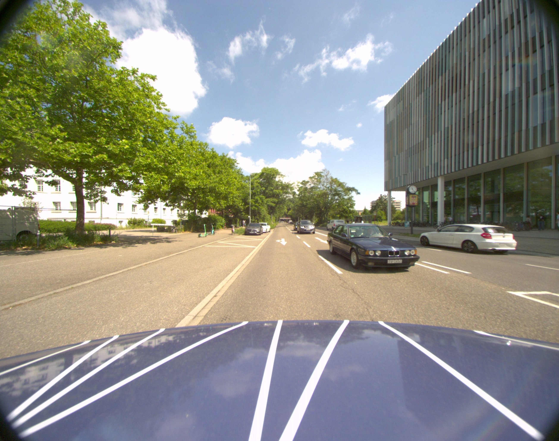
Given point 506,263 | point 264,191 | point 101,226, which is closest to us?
point 506,263

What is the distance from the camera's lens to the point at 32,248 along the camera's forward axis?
9.18 m

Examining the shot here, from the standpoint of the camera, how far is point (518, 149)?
20.0 meters

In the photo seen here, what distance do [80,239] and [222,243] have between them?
749 centimetres

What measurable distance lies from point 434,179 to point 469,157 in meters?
7.54

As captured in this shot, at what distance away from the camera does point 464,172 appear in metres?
27.6

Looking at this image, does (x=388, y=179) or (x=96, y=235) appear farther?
(x=388, y=179)

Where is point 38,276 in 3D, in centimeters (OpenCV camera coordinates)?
(-688, 153, 559)

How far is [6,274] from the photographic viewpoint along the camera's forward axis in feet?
18.5

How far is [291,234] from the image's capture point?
24.0 m

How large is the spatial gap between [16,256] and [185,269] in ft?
24.3

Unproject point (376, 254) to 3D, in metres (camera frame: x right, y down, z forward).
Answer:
(2.85, 0.95, 5.87)

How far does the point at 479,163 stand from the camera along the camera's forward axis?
23728 millimetres

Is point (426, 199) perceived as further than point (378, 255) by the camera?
Yes

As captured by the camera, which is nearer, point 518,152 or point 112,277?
point 112,277

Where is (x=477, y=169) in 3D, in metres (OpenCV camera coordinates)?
(25.85, -7.05, 25.81)

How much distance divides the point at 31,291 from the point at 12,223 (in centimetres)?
945

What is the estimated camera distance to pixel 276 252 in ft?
34.5

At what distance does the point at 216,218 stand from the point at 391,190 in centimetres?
3783

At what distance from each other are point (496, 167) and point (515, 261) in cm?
2594

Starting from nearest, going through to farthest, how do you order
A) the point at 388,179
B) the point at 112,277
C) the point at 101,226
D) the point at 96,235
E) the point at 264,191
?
the point at 112,277 → the point at 96,235 → the point at 101,226 → the point at 388,179 → the point at 264,191

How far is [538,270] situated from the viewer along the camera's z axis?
651 centimetres

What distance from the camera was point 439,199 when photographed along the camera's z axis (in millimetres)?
30494
